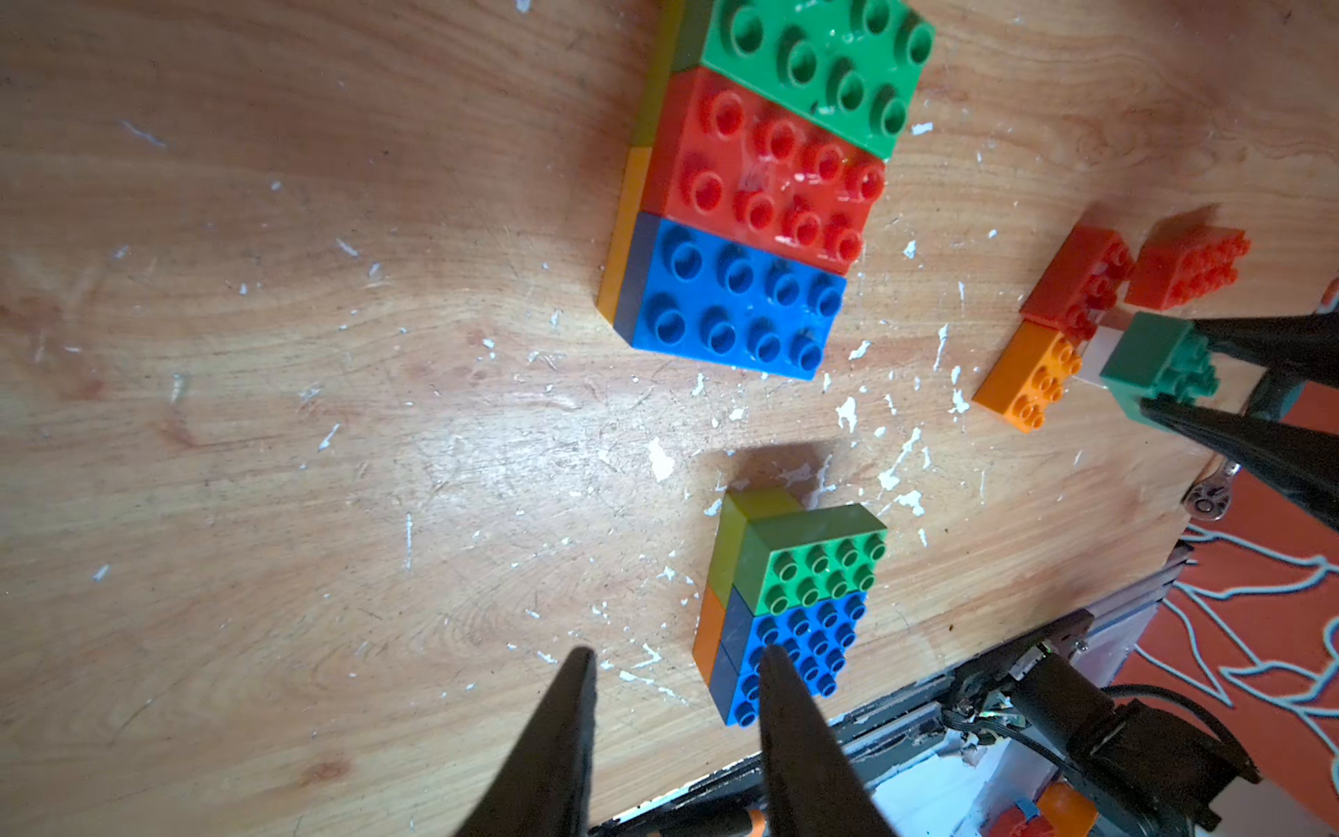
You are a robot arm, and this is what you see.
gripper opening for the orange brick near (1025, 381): 3.7 cm.
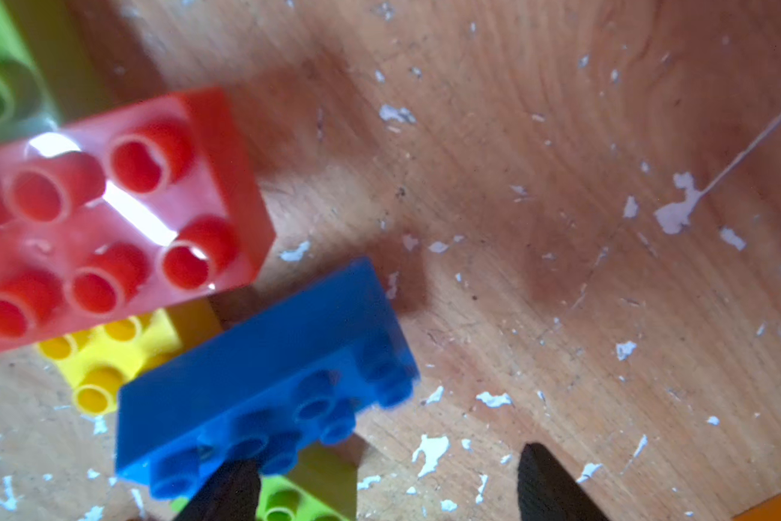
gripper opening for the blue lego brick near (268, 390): 3.4 cm.
